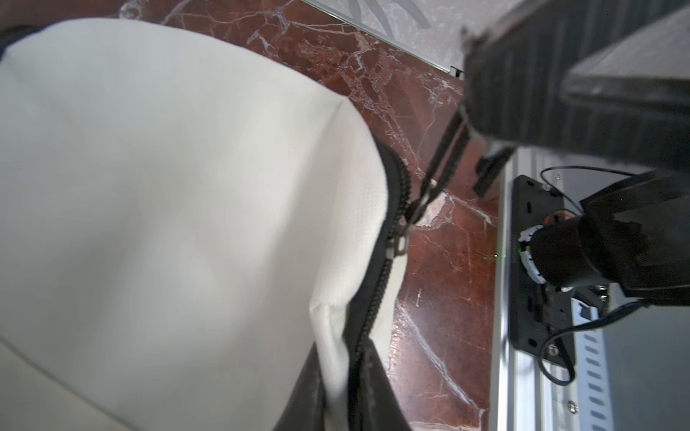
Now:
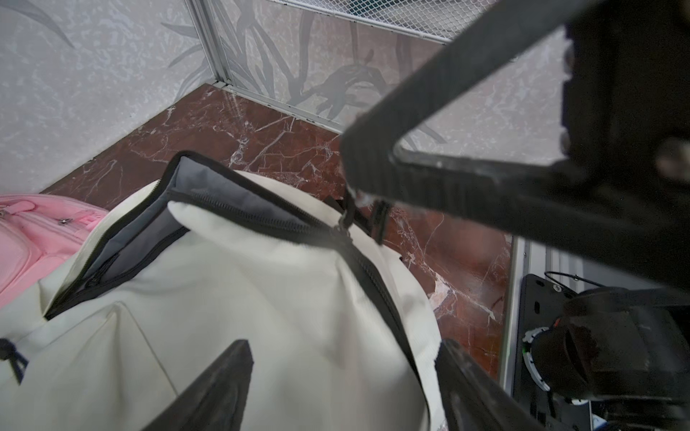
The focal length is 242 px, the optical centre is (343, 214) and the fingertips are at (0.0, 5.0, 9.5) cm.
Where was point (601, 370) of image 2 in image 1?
[652, 264]
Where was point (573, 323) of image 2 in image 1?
[618, 219]
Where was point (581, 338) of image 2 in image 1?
[624, 233]
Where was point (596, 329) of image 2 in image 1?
[648, 222]
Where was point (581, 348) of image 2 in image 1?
[623, 245]
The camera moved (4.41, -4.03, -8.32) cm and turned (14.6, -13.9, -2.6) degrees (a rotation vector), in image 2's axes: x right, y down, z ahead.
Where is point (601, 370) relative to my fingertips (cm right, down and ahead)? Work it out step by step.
Same point in image 1: (652, 264)
Lens distortion: small
Without the rotation = (652, 264) rotated by (-14.6, 13.9, 2.6) degrees = (952, 412)
Shift in x = 952 - 601 = 351 px
Pixels from centre = 952 - 343 = 609 px
Depth = (focal length × move right - pixels from centre × move ahead) / shift = (242 × 4.41 - 609 × (-8.32)) / 351 = (1067.22 - (-5066.88)) / 351 = 6134.1 / 351 = 17.5 cm
Right of the camera ≈ 18.8 cm
Down from the camera ≈ 10.6 cm
From the fingertips = (right, down, depth) - fingertips = (18.8, 10.6, 17.5) - (0.0, 5.0, 9.5) = (18.8, 5.6, 8.0) cm
If I closed now, would that point be between the fingertips? no
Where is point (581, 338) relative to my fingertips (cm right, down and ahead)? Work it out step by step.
Same point in image 1: (624, 233)
Lens distortion: small
Without the rotation = (624, 233) rotated by (-14.6, 13.9, 2.6) degrees = (857, 346)
Shift in x = 857 - 581 = 276 px
Pixels from centre = 857 - 343 = 514 px
Depth = (focal length × move right - pixels from centre × move ahead) / shift = (242 × 4.41 - 514 × (-8.32)) / 276 = (1067.22 - (-4276.48)) / 276 = 5343.7 / 276 = 19.4 cm
Right of the camera ≈ 19.2 cm
Down from the camera ≈ 9.3 cm
From the fingertips = (right, down, depth) - fingertips = (19.2, 9.3, 19.4) - (0.0, 5.0, 9.5) = (19.2, 4.3, 9.9) cm
If I closed now, would that point be between the fingertips? no
